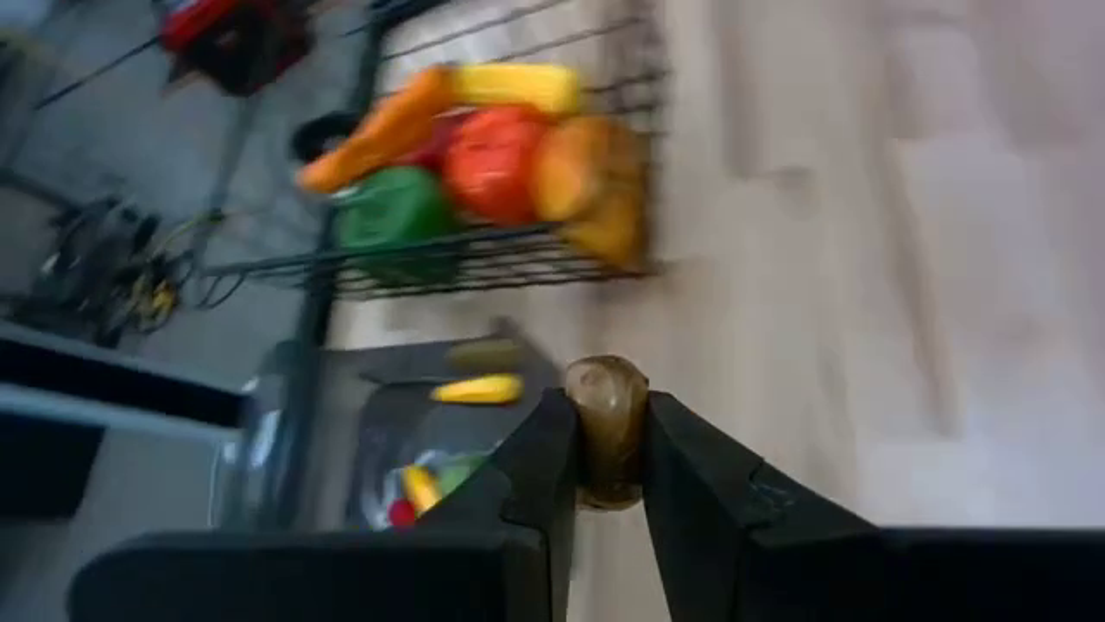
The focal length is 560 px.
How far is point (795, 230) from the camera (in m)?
0.304
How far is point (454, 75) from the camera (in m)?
0.399
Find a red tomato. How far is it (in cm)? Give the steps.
Location: (496, 139)
Edges: (487, 217), (501, 106)
Size in pixels = √((501 − 487)² + (217 − 106)²) = 112 px
Physical size ≈ 7.2 cm
Distance = focal length × physical size / size in pixels = 560 × 7.2 / 112 = 36.0 cm
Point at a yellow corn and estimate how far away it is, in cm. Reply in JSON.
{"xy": [492, 83], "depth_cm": 38.6}
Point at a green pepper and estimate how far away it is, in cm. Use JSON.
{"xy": [397, 209], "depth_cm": 34.9}
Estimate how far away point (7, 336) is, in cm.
158.5
